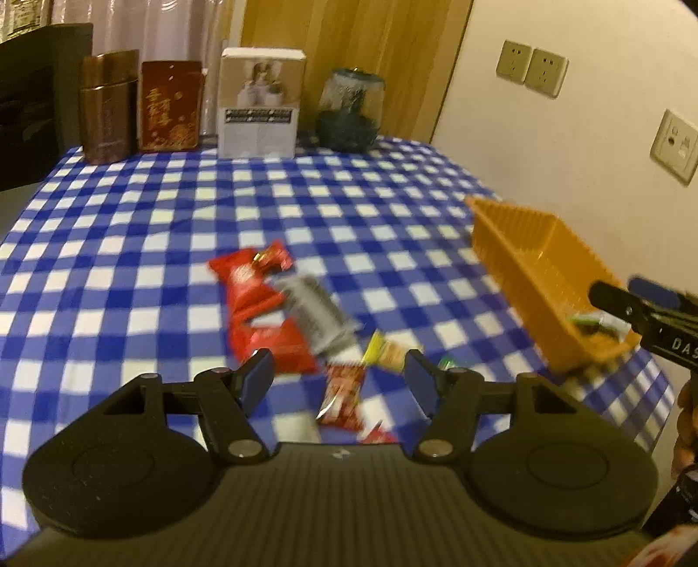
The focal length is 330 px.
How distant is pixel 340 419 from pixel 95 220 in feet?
1.200

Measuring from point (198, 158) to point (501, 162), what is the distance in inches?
23.53

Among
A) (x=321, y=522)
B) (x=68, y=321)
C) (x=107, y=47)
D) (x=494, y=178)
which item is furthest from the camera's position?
(x=107, y=47)

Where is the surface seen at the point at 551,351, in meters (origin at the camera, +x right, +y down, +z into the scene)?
(0.218, 0.078, 0.276)

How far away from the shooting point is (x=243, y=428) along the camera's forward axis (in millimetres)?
67

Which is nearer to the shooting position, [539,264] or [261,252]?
[261,252]

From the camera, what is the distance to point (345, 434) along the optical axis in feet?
0.686

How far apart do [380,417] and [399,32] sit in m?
0.732

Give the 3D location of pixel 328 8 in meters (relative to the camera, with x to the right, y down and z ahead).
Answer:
(-0.022, -0.529, 0.486)

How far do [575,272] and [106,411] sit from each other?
1.788 feet

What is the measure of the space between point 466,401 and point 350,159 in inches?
22.53

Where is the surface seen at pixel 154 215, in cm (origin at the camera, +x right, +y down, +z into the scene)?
(-22.9, -7.4, 35.2)

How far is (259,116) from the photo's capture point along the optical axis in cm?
47.8

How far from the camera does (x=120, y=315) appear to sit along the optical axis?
0.776ft

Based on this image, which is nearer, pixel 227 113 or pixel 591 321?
pixel 591 321

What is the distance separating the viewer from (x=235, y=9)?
468mm

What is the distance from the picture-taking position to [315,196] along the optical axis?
1.499 feet

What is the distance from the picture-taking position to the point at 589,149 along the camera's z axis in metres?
0.408

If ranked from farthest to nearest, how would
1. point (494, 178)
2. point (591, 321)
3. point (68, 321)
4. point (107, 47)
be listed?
point (107, 47) → point (494, 178) → point (591, 321) → point (68, 321)

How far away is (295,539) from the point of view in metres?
0.037

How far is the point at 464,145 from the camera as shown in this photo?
2.287ft

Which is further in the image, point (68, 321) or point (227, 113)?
point (227, 113)

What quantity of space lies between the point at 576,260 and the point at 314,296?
40.9 cm
